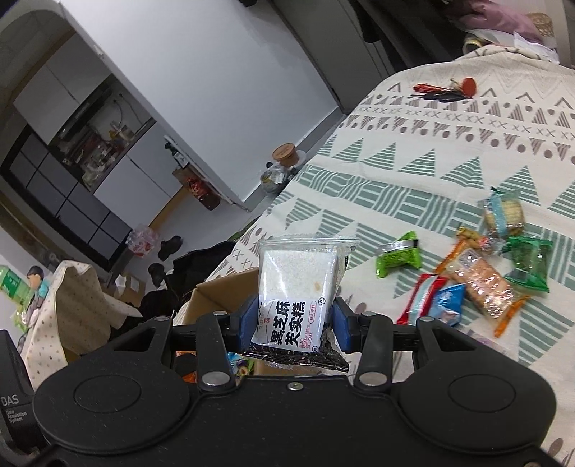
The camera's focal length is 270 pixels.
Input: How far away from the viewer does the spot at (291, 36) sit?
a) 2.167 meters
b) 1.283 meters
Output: b
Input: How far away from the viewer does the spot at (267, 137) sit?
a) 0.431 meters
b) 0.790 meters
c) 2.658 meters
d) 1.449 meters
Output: d
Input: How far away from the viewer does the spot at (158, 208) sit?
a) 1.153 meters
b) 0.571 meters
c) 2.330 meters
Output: c
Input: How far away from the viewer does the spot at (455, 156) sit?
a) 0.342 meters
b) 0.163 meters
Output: a
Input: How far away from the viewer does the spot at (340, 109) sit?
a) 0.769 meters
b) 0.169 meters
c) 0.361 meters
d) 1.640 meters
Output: d
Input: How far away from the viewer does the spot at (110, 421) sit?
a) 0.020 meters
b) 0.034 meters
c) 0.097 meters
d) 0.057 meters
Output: b
